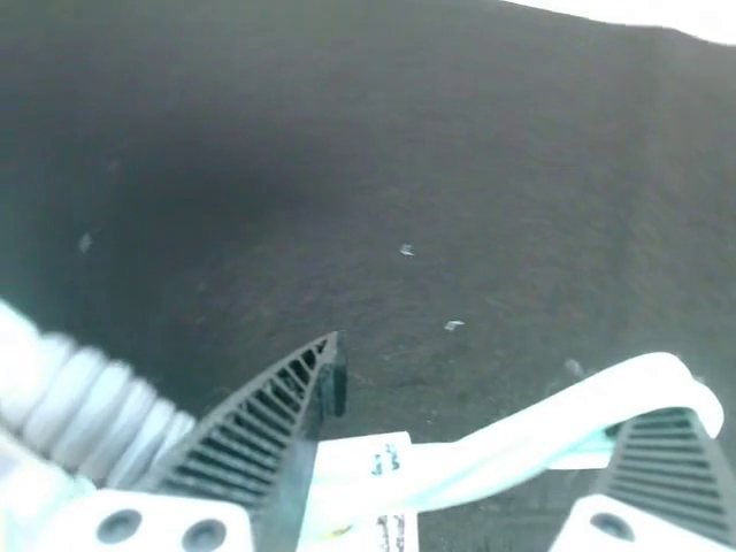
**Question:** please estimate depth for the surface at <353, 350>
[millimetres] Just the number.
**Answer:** 298

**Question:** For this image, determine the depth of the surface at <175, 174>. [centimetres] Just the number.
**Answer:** 32.9

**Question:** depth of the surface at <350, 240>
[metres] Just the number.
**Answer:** 0.314

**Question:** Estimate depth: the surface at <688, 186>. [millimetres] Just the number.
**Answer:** 316

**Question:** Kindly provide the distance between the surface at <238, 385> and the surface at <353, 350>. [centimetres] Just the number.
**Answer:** 6.8

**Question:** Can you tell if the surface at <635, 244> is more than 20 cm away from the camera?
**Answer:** Yes

